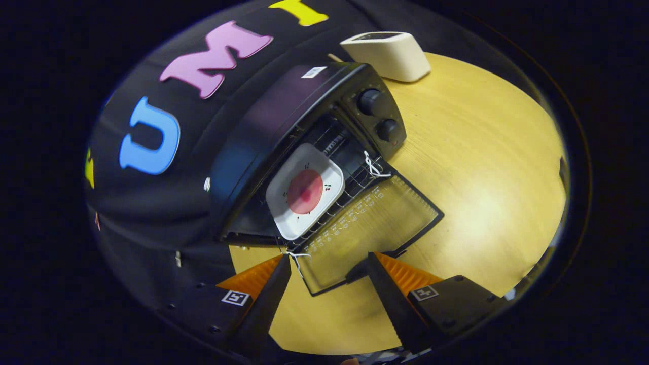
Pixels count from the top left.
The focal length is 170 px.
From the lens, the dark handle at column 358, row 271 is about 27.0 centimeters away.
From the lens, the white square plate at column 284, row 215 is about 30.2 centimeters away.
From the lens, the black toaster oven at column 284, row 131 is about 15.6 centimeters away.
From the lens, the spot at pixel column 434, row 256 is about 20.8 centimeters away.
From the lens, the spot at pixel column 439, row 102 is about 25.2 centimeters away.
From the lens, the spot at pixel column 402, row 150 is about 28.7 centimeters away.
